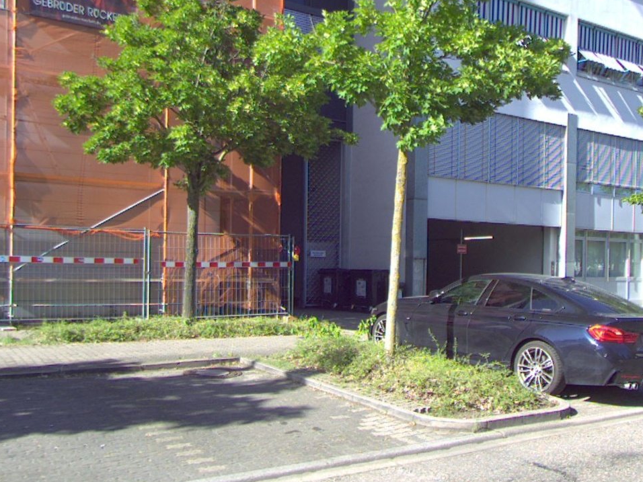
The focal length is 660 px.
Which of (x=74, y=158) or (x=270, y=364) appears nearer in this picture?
(x=270, y=364)

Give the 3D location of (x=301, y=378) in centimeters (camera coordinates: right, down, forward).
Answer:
(-24, 159, 787)

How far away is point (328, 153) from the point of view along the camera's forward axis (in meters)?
23.1

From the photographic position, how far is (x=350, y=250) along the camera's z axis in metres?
22.3

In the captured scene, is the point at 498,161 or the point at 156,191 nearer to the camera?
the point at 156,191

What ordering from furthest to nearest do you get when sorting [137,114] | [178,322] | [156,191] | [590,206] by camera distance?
[590,206] → [156,191] → [178,322] → [137,114]

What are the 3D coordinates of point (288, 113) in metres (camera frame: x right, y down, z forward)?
(-0.63, -2.27, 12.45)

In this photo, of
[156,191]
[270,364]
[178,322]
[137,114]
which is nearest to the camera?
[270,364]

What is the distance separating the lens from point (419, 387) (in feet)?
23.5

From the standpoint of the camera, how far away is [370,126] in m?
21.6

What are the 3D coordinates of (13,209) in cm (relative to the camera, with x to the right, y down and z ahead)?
(-651, -64, 1396)

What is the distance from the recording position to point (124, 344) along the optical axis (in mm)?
9942

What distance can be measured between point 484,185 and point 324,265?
19.1 ft

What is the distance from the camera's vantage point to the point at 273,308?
15.9m

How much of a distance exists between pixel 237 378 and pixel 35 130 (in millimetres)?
8368

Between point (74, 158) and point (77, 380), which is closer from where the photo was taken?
point (77, 380)

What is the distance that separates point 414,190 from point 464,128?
2.88m

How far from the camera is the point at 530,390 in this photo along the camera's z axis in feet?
24.3

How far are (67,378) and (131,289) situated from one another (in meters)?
7.97

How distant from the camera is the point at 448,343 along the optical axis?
25.1ft

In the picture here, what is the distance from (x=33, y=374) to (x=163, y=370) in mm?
1512

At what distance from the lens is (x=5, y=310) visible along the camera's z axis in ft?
45.7

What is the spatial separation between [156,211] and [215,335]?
5.34 meters
